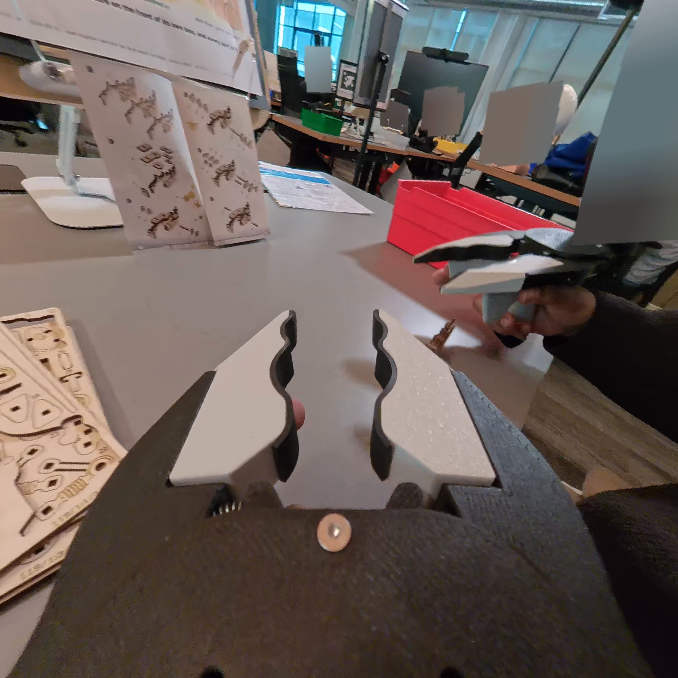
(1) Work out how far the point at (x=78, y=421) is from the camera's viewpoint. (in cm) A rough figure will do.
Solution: 16 cm.
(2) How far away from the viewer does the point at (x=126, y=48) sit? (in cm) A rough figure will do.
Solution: 27 cm.
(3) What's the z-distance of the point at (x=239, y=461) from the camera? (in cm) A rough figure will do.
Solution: 7 cm.
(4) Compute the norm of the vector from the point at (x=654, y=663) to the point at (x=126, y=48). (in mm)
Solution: 572 mm.
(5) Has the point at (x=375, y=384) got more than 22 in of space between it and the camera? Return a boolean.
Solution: False
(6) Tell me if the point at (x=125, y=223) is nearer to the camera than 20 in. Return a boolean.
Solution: True
